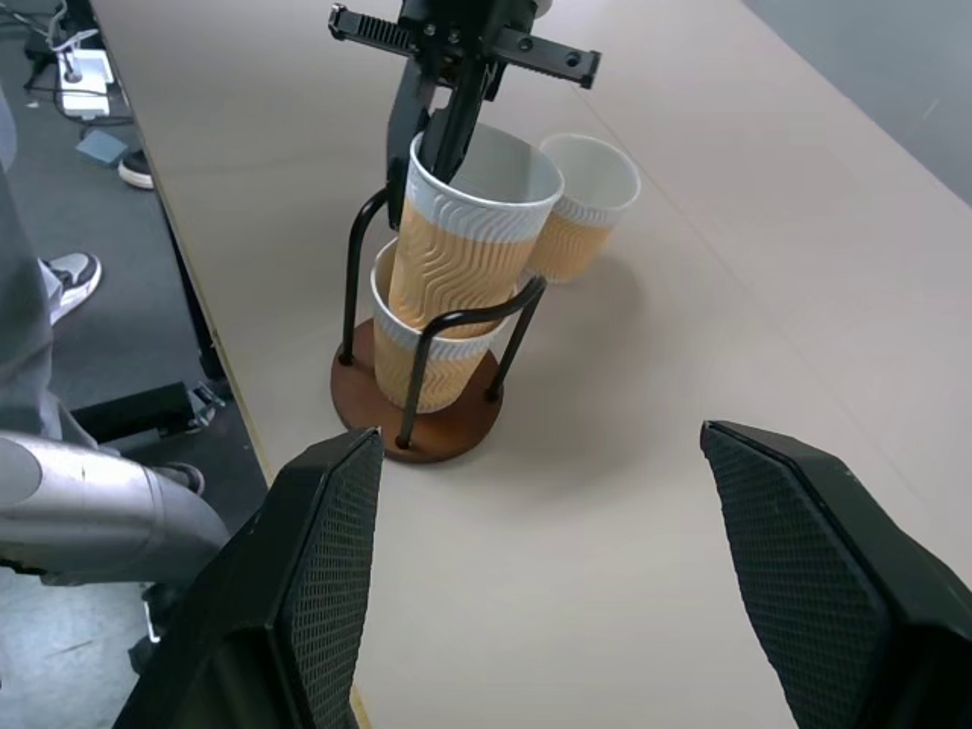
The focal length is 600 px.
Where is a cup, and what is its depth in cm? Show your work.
Position in the image: (602, 183)
Opposite edges: (578, 274), (594, 138)
Apparent size = sqrt((594 - 578)**2 + (274 - 138)**2) = 137 px
Actual size ~ 9.3 cm
Distance from the camera = focal length * actual size / apparent size = 600 * 9.3 / 137 = 40.7 cm
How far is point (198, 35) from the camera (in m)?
0.487
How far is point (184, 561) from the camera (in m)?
0.512
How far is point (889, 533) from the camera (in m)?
0.067
